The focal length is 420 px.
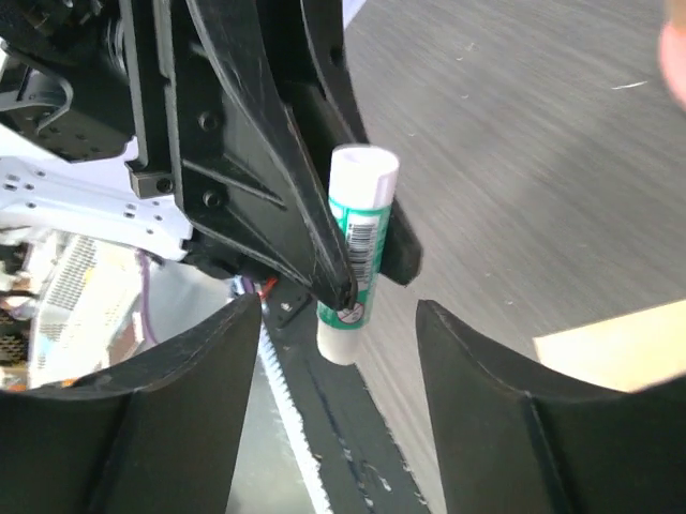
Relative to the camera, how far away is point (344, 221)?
124 millimetres

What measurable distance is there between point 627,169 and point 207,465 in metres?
0.380

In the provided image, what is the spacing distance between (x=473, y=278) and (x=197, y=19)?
34.3cm

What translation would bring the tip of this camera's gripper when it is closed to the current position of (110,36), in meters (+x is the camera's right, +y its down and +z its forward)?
(-0.100, -0.114, 0.032)

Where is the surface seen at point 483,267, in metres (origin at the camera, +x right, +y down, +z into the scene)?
(0.133, 0.010, 0.401)

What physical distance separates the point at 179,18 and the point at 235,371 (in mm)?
107

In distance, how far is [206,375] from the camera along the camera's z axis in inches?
3.71

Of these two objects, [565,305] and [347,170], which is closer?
[347,170]

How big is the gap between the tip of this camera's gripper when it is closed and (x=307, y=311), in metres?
0.394

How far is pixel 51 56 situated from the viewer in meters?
0.191

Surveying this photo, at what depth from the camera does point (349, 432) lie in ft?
1.470

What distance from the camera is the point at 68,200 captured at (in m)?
0.419

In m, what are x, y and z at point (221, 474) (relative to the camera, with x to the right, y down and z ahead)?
(-0.031, 0.055, 0.106)

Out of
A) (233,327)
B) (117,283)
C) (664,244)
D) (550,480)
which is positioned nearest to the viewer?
(550,480)

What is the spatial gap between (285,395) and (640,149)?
44.8 centimetres

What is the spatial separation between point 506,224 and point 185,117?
1.082ft

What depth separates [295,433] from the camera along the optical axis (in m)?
0.495

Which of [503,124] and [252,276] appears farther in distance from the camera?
[252,276]

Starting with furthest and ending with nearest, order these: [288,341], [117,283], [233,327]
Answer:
[117,283], [288,341], [233,327]

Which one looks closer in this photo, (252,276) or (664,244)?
(664,244)

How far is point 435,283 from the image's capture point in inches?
16.93

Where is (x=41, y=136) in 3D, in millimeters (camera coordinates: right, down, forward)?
(-174, -69, 238)

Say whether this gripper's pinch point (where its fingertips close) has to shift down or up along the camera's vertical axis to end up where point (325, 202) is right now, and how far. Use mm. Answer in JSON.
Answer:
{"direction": "up", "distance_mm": 34}

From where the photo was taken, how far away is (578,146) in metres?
0.372

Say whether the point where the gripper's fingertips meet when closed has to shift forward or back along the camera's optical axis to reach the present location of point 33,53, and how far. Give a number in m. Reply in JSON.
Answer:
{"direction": "forward", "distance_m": 0.040}

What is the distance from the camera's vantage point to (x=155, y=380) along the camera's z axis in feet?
0.245
